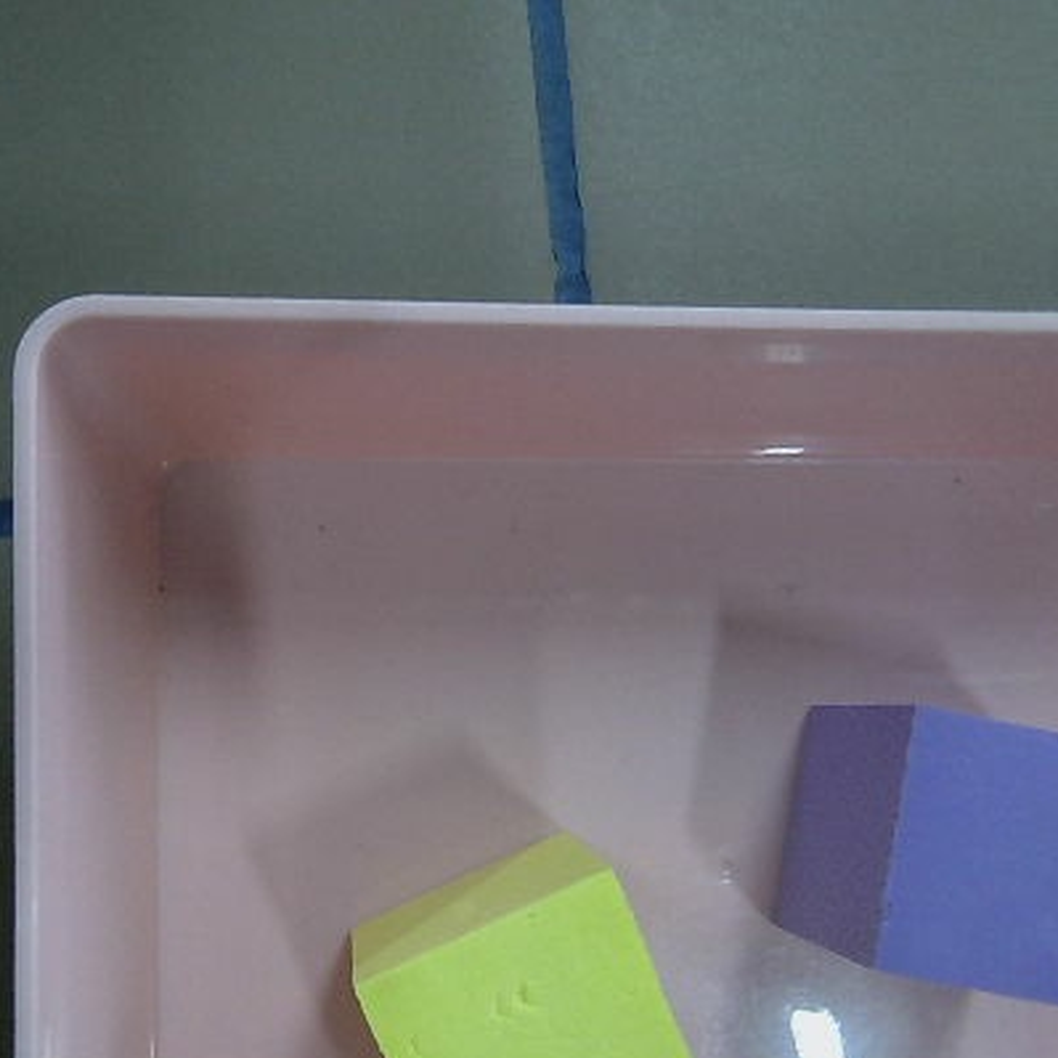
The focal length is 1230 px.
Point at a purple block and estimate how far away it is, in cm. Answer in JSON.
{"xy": [963, 849], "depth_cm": 28.4}
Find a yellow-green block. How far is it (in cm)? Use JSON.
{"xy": [510, 995], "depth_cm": 27.5}
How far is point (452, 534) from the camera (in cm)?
33.7
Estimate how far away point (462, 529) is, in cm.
33.7
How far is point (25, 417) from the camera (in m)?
0.232
